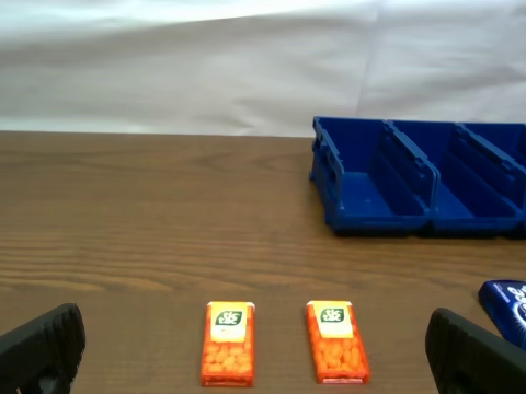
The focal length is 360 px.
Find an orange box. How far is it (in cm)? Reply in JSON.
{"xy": [229, 349], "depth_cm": 25.3}
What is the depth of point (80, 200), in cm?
42.0
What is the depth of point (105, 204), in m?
0.418
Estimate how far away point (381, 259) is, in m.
0.359
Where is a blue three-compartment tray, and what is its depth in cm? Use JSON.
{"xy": [424, 176], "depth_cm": 36.5}
